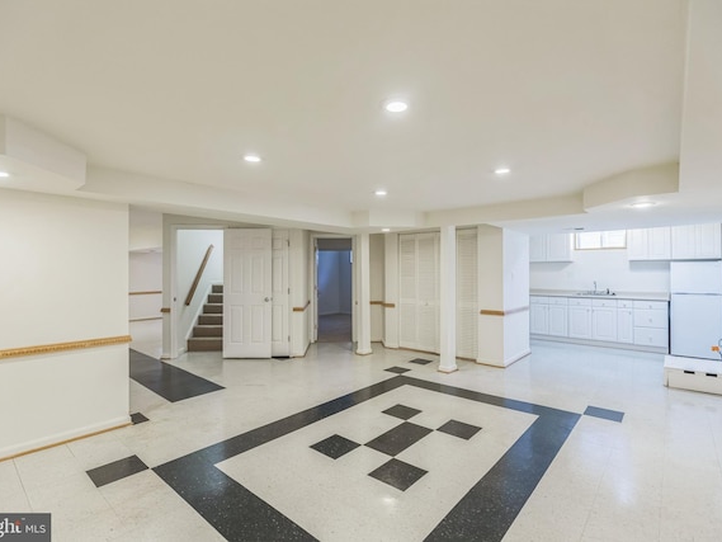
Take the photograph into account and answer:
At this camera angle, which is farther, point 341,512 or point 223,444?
point 223,444

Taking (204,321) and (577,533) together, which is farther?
(204,321)

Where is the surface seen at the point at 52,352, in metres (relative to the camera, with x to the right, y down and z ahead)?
(-2.51, 0.66, 3.00)

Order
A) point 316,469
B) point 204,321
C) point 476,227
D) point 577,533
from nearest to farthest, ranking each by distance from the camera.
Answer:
1. point 577,533
2. point 316,469
3. point 476,227
4. point 204,321

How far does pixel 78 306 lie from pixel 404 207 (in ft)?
11.7

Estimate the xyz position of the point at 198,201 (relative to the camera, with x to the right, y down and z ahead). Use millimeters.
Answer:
(-1580, -682, 3563)

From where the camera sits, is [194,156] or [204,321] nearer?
[194,156]

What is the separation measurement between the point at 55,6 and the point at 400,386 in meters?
4.10

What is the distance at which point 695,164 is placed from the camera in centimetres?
204

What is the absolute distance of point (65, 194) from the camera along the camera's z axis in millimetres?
3018

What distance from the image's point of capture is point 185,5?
44.7 inches

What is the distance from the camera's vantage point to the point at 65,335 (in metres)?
3.08

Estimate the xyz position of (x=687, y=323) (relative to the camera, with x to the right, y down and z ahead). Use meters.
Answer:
(4.92, 0.78, 5.32)

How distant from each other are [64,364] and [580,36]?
4040 mm

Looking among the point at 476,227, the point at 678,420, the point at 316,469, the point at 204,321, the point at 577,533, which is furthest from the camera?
the point at 204,321

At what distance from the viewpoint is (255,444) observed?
2892 millimetres

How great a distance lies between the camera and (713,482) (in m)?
2.30

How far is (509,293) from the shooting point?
5284 mm

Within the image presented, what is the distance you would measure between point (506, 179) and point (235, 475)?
3172 mm

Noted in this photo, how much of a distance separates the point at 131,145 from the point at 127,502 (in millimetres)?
2241

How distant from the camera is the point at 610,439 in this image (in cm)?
291

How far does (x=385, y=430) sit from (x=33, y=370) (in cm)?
287

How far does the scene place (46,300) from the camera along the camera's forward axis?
9.81 feet
